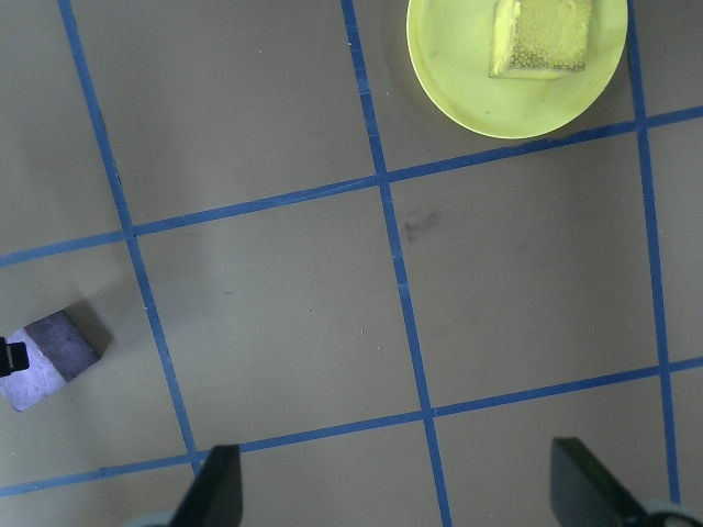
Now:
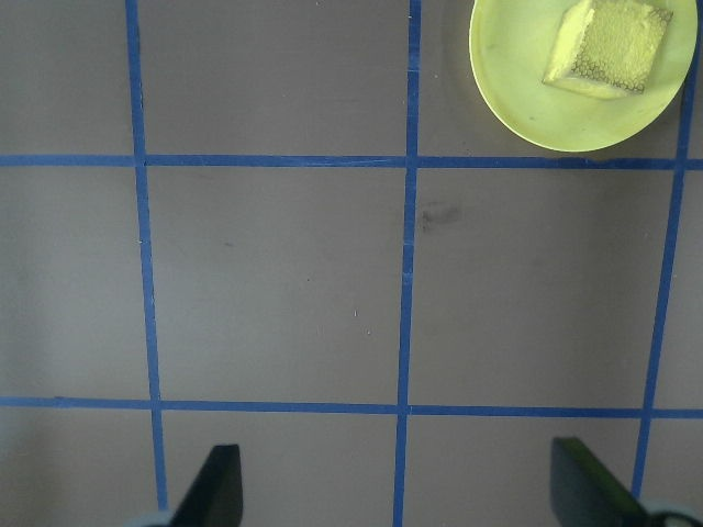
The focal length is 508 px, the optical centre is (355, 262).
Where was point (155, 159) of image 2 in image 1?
[143, 229]
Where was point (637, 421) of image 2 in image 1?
[657, 378]
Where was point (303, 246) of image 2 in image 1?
[298, 279]
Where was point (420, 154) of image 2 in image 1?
[388, 169]
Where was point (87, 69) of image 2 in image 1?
[62, 160]
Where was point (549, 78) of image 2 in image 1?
[494, 72]
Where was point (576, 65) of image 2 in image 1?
[514, 58]
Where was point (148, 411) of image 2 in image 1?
[188, 464]
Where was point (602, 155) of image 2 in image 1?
[563, 132]
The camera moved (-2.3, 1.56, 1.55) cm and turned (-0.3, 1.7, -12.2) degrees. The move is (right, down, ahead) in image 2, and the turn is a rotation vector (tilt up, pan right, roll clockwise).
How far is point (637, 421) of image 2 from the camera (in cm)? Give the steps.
Same point in image 1: (657, 378)
Lens distortion: small
Corrected for the turn = (657, 378) rotated by (0.3, -1.7, 12.2) degrees = (606, 432)
Parallax in x = 606 - 637 = -31 px
Pixels from centre = 606 - 355 = 251 px
Depth = (focal length * move right - pixels from centre * move ahead) / parallax = (508 * (-2.3) - 251 * 1.55) / (-31) = (-1168.4 - 389.05) / (-31) = -1557.45 / (-31) = 50.2 cm
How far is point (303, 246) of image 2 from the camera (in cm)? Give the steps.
Same point in image 1: (298, 279)
Lens distortion: small
Corrected for the turn = (298, 279) rotated by (0.3, -1.7, 12.2) degrees = (281, 262)
Parallax in x = 281 - 303 = -22 px
Pixels from centre = 281 - 355 = -74 px
Depth = (focal length * move right - pixels from centre * move ahead) / parallax = (508 * (-2.3) - (-74) * 1.55) / (-22) = (-1168.4 - (-114.7)) / (-22) = -1053.7 / (-22) = 47.9 cm
